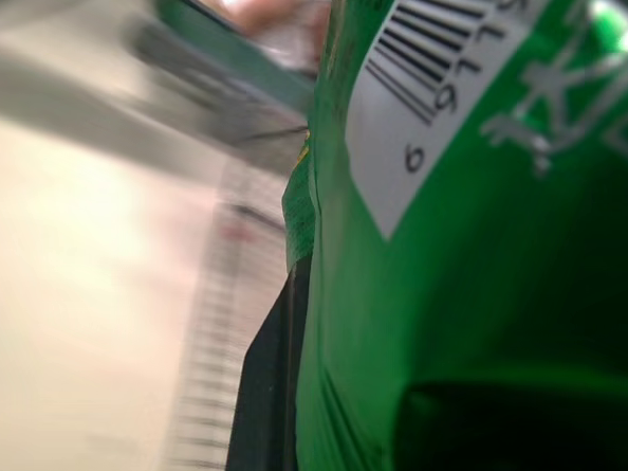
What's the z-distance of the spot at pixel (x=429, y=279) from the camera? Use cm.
6.2 cm
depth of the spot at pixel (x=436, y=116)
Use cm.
6.3 cm
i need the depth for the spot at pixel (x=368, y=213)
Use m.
0.075 m
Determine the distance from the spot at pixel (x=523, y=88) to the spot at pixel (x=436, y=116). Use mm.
13 mm
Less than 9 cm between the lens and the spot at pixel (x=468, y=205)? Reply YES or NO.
YES
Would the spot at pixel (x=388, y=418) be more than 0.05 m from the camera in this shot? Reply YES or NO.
YES
